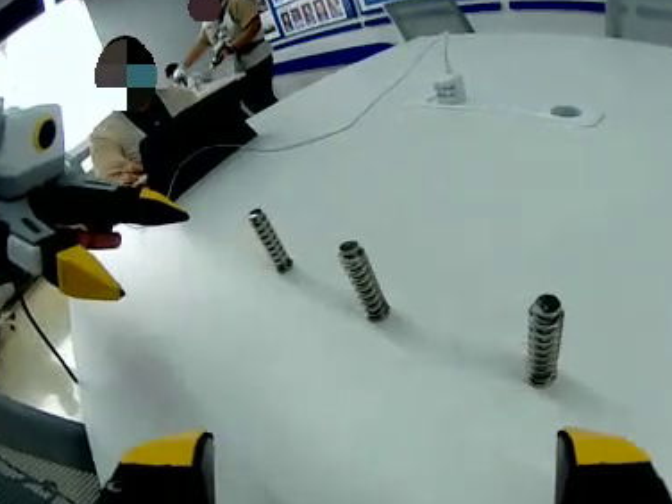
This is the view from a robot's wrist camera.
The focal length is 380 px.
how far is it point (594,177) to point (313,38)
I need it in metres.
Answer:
3.431m
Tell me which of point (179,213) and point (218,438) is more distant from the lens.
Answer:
point (179,213)
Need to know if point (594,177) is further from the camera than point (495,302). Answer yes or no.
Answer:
yes
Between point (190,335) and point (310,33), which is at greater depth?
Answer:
point (310,33)
